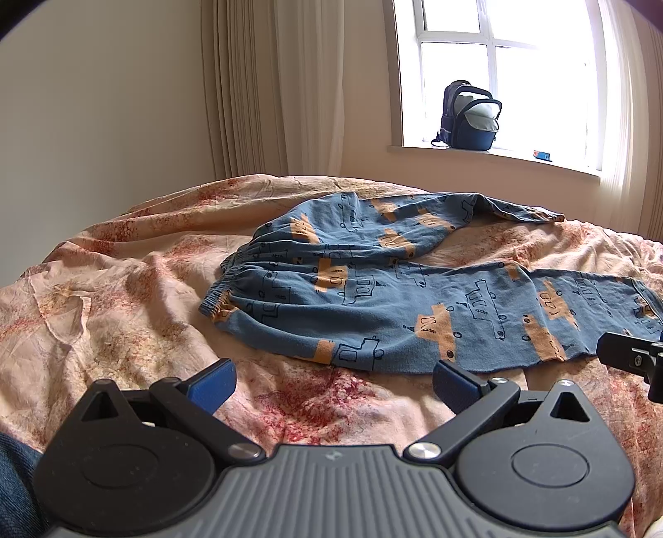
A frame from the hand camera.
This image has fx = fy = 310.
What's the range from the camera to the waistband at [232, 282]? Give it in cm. Looks like 34.9 cm.
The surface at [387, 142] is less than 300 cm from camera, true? Yes.
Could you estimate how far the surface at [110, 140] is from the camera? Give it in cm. The surface at [110, 140] sits about 131.3 cm away.
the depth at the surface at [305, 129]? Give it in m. Around 1.744 m.
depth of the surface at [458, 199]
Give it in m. Around 0.510 m.
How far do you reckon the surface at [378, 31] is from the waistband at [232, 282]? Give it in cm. Estimated: 187.0 cm.
